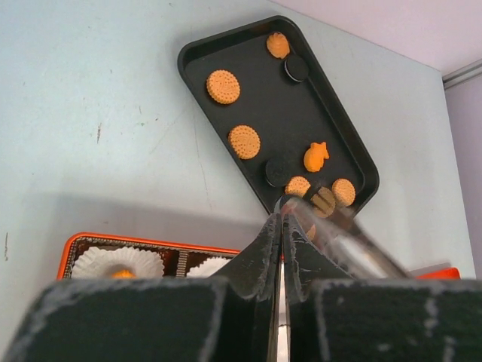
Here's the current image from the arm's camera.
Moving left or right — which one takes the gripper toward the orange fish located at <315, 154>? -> Right.
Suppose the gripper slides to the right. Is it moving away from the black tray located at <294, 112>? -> Nope.
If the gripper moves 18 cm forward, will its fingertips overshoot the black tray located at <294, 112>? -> Nope.
